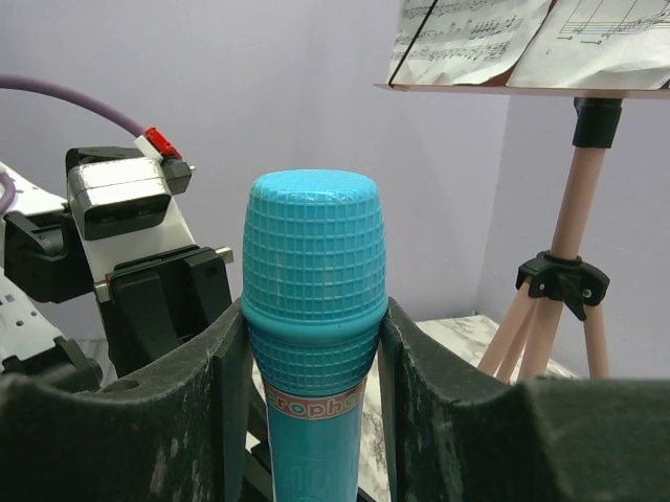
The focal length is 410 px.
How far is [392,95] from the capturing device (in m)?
0.751

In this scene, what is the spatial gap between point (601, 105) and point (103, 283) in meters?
0.324

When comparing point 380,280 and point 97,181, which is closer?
point 380,280

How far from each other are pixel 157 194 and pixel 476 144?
0.769 meters

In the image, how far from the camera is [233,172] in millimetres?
697

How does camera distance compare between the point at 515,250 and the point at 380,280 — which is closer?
the point at 380,280

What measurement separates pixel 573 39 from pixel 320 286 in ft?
0.726

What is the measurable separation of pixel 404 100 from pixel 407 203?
19.6cm

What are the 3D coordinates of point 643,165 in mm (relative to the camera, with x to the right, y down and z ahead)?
(462, -134, 614)

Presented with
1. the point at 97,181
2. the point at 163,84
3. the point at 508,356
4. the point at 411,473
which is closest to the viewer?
the point at 411,473

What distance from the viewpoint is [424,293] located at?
3.003ft

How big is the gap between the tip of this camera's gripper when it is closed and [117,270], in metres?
0.137

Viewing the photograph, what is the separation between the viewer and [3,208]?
0.325 m

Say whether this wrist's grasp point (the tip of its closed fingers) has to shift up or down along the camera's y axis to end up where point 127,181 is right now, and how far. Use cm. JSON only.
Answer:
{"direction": "up", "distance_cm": 5.5}

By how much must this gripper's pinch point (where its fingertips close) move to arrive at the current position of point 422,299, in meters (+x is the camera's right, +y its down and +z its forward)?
(0.194, 0.082, 0.769)

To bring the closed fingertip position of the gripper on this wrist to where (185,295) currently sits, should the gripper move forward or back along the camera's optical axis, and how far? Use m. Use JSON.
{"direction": "forward", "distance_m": 0.090}

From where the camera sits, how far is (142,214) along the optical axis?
0.215m

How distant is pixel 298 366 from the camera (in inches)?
4.48

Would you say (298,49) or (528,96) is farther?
(528,96)

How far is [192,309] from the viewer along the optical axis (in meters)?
0.242

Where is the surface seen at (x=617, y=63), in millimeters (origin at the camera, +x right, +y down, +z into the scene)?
(135, -92, 196)

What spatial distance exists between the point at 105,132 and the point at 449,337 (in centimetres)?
70.6

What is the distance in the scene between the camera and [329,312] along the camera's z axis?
0.349 feet

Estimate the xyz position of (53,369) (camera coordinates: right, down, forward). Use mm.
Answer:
(-282, 115, 402)

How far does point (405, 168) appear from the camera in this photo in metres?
0.806

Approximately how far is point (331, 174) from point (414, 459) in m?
0.077

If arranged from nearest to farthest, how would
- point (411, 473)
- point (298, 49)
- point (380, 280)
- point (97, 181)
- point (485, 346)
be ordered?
point (411, 473) → point (380, 280) → point (97, 181) → point (298, 49) → point (485, 346)
